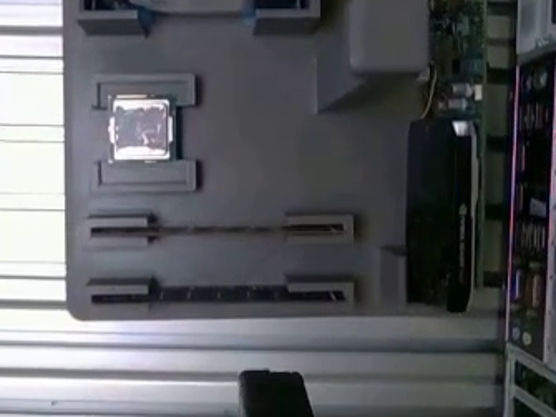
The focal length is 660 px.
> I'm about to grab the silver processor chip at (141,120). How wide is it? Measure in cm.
3.5
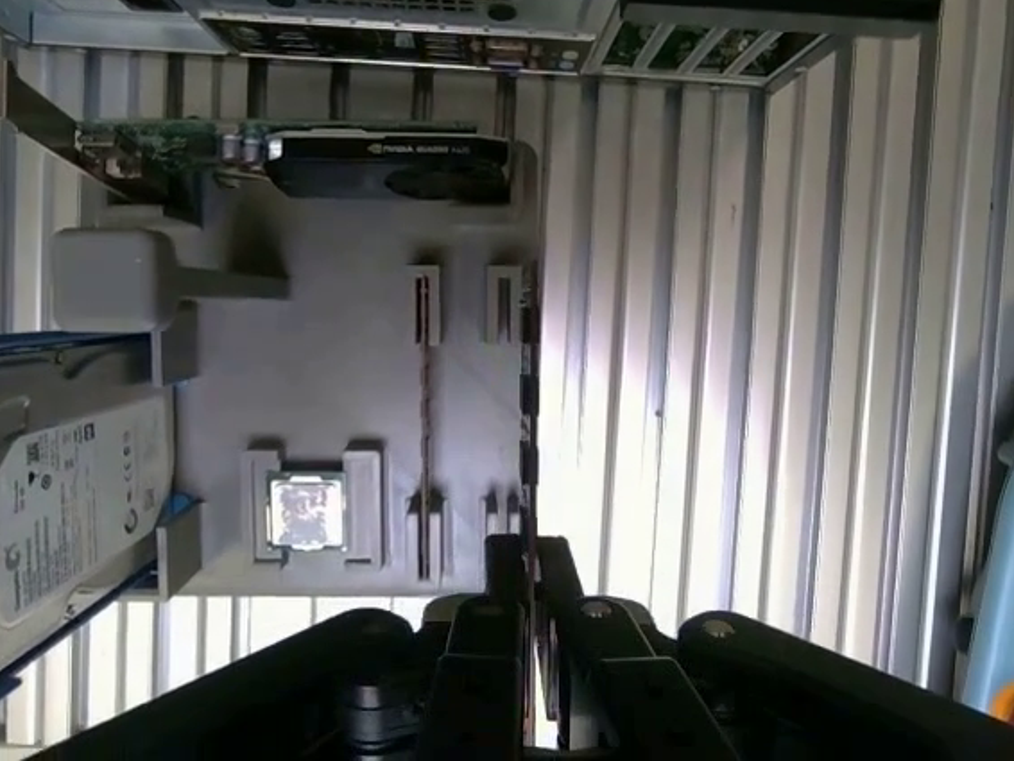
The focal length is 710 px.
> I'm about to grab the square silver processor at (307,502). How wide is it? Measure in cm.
3.6
